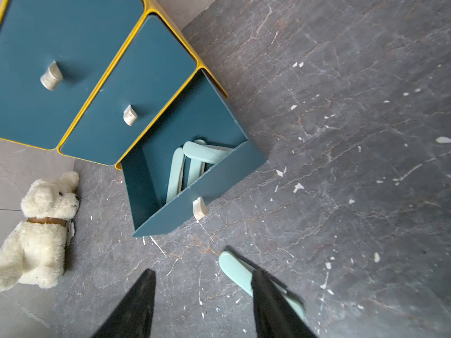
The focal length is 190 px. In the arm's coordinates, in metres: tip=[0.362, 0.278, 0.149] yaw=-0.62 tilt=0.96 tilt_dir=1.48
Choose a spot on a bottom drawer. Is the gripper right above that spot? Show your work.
Bottom drawer: pixel (197, 116)
Going straight down, the gripper lands at: (281, 257)
Offset right in the image ~ -0.105 m
Offset up in the image ~ 0.190 m
Image right, in the arm's axes = (cos(yaw), sin(yaw)) = (cos(-0.62), sin(-0.62)) = (0.814, -0.581)
Image up, in the arm's axes = (-sin(yaw), cos(yaw)) = (0.581, 0.814)
Move = offset right * image right + offset up * image up = -0.105 * (0.814, -0.581) + 0.190 * (0.581, 0.814) = (0.025, 0.216) m
Target = tip + move = (0.362, 0.278) + (0.025, 0.216) = (0.387, 0.494) m
Length of the move = sqrt(0.025**2 + 0.216**2) = 0.217 m
Lined up (within 0.02 m)? 0.217 >= 0.02, so no
